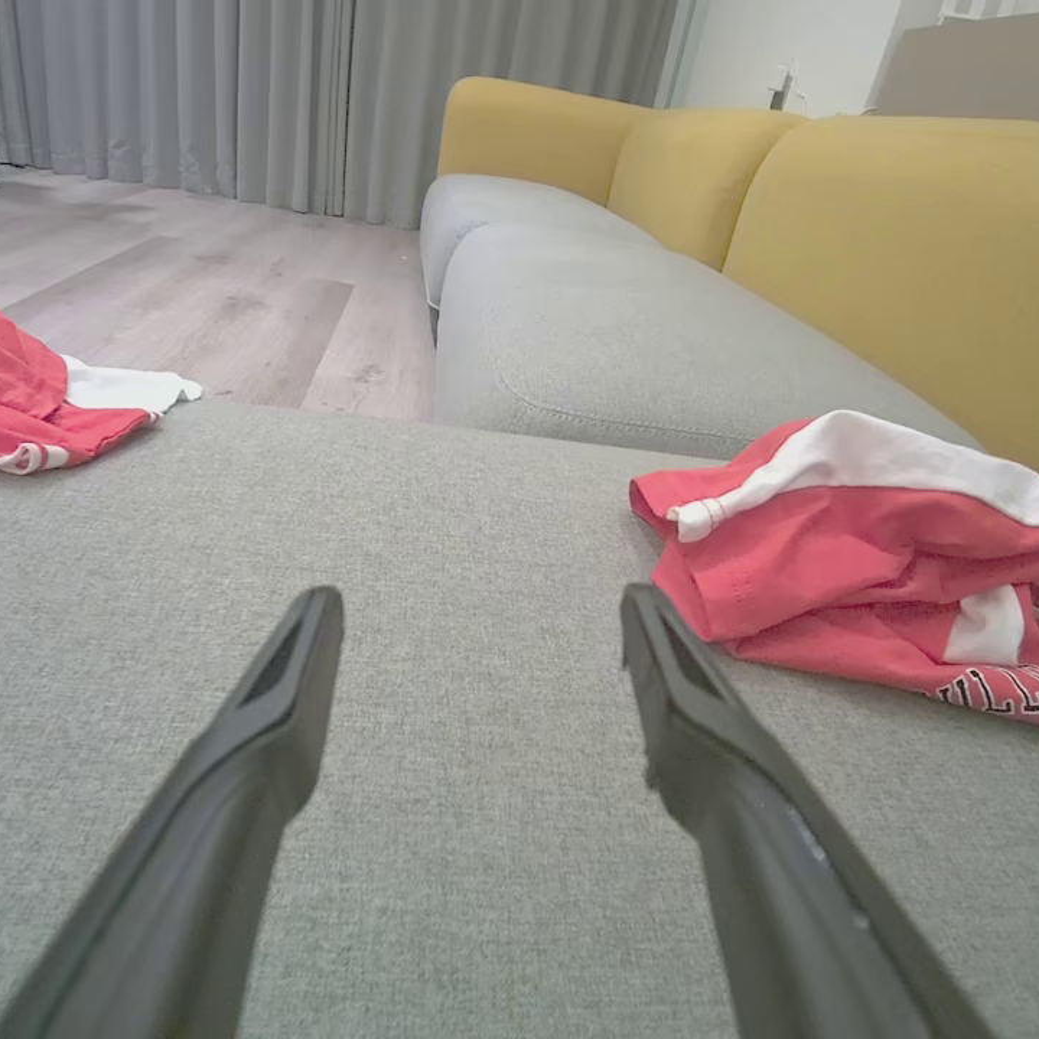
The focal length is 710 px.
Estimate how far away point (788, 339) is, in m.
0.883
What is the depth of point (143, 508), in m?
0.299
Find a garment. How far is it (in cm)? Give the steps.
Pixel: (882, 577)
Edges: (860, 677), (921, 431)
Span in pixels = √((921 − 860)² + (677 − 431)²) = 253 px
Real span ≈ 9.7 cm
Depth = focal length × real span ÷ span in pixels = 710 × 9.7 ÷ 253 = 27.2 cm
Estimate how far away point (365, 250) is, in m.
2.785
